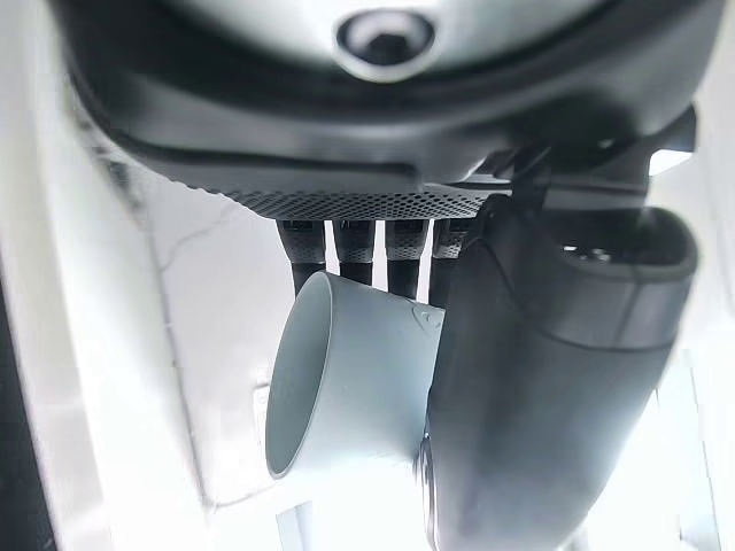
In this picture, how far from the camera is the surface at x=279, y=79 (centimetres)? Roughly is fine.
5
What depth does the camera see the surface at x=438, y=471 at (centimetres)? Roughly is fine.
9
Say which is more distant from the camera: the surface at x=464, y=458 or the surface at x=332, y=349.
surface at x=332, y=349
